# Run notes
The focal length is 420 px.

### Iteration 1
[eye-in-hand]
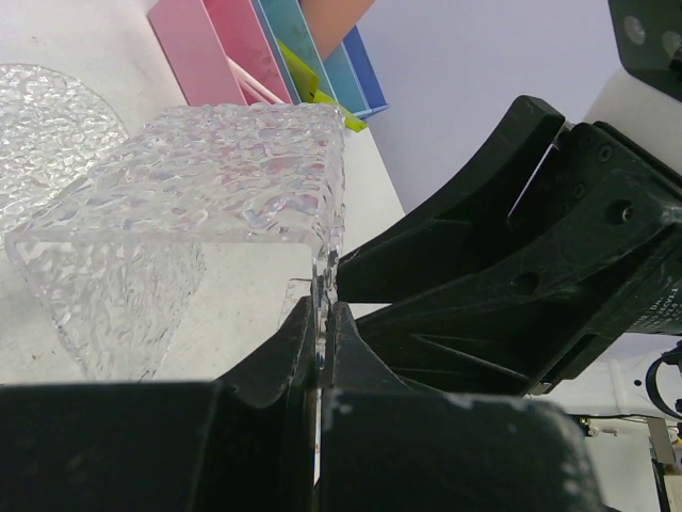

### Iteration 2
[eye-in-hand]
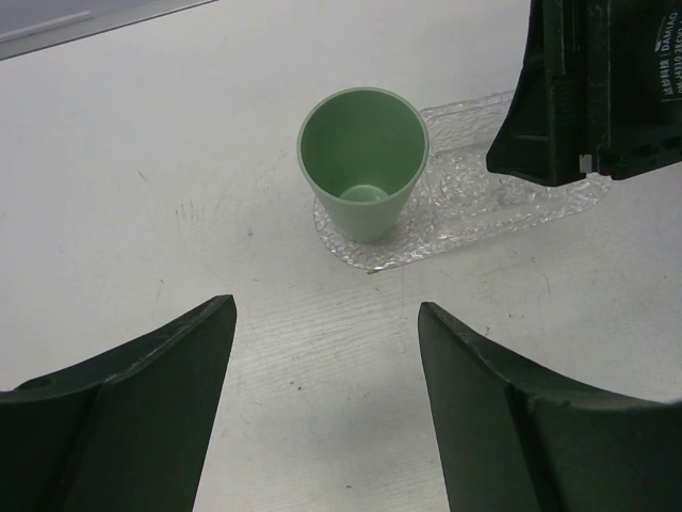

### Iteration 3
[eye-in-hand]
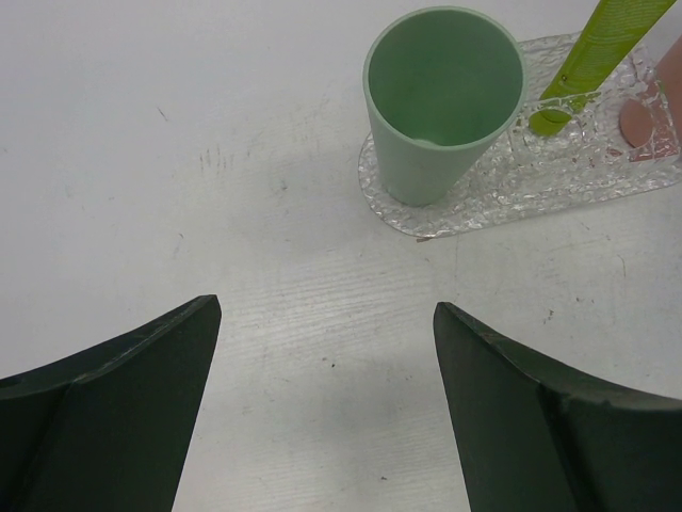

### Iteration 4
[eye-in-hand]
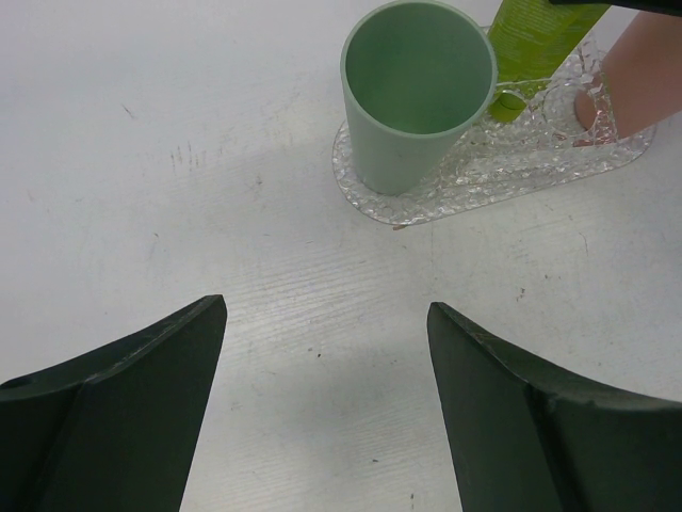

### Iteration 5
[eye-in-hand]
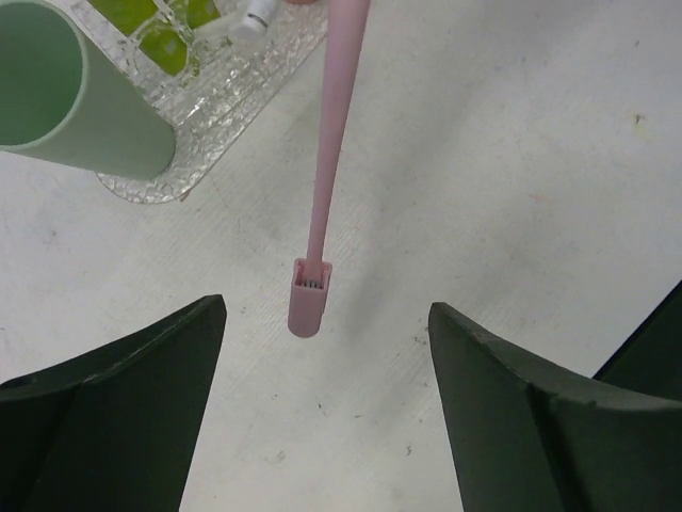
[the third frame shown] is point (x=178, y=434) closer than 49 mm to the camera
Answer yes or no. No.
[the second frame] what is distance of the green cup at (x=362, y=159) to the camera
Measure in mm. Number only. 363
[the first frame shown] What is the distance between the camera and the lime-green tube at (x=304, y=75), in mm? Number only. 473
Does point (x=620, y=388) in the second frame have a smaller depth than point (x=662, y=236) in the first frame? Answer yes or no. No.
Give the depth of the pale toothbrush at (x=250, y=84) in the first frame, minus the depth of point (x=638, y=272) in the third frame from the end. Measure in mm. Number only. 102
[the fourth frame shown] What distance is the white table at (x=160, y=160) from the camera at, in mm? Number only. 357
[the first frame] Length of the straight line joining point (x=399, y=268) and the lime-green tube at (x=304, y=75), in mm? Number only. 364
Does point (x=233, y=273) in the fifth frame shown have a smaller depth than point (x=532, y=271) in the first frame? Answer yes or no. No.
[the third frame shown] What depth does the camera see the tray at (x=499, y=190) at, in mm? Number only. 342
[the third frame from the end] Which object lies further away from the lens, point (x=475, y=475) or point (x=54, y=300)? point (x=54, y=300)
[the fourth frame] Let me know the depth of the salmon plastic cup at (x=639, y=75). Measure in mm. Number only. 287
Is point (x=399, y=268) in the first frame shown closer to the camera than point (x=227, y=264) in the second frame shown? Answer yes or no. Yes.
